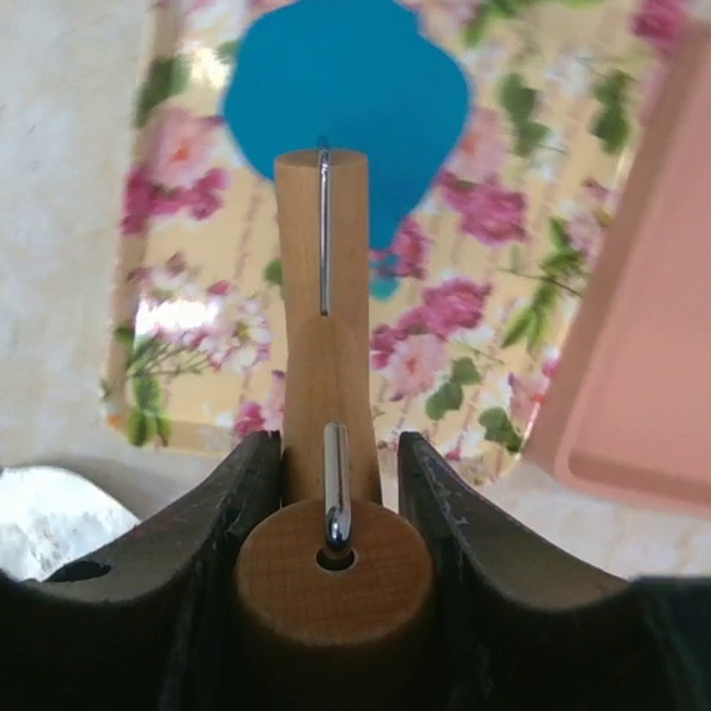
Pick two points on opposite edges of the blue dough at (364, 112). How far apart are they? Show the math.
Actual size ~ 9.8 cm
Opposite edges: (245, 33), (443, 164)
Size in pixels = sqrt((443 - 245)**2 + (164 - 33)**2) = 237 px
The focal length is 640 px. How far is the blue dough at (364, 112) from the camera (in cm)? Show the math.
Depth = focal length * actual size / size in pixels = 640 * 9.8 / 237 = 26.5 cm
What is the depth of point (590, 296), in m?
0.318
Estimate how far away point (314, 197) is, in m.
0.194
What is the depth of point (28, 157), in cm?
25.5
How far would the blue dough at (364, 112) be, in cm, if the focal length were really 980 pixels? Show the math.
Depth = focal length * actual size / size in pixels = 980 * 9.8 / 237 = 40.5 cm
